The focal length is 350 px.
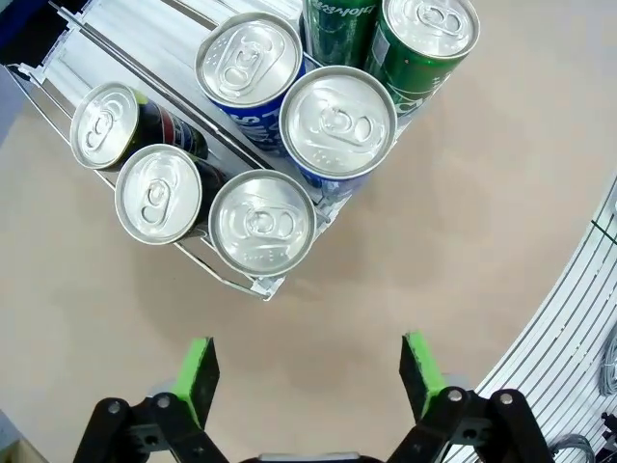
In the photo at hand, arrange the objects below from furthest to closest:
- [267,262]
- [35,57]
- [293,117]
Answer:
[35,57], [267,262], [293,117]

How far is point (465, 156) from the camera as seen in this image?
0.285m

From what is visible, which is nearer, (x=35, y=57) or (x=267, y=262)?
(x=267, y=262)

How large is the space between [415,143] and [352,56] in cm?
10.5

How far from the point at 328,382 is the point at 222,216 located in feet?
0.678

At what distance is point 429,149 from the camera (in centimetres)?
28.6

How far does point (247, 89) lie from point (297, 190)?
5.4 cm

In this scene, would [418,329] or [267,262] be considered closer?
[267,262]

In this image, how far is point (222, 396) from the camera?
0.994 feet

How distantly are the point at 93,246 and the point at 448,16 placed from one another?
13.68 inches

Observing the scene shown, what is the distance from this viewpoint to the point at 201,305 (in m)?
0.298

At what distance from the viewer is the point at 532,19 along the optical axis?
0.895 feet

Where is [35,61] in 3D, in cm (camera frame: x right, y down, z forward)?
(-31.7, -19.9, 27.0)

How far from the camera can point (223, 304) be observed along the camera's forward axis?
0.298m

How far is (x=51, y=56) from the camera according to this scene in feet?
0.924

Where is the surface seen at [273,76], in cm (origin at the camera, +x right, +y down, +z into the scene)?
(-1.7, -7.2, 14.7)

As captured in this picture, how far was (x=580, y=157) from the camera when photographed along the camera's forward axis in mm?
281
